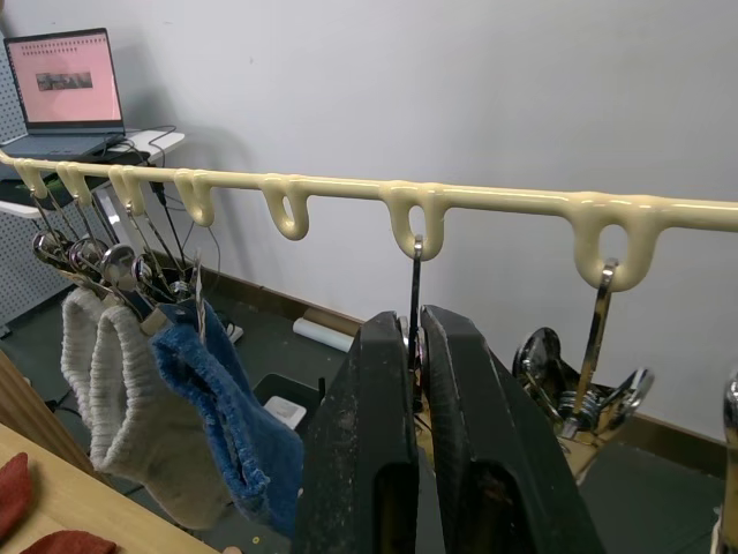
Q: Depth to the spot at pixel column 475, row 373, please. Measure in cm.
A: 7.4 centimeters.
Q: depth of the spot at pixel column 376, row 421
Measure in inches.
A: 2.6 inches.
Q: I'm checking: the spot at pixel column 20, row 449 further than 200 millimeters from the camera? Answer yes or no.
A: Yes.
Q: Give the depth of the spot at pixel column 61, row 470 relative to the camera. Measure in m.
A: 0.350 meters.
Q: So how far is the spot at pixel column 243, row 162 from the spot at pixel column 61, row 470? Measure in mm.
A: 933 millimeters.
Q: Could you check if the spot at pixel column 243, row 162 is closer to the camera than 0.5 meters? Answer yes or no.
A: No.
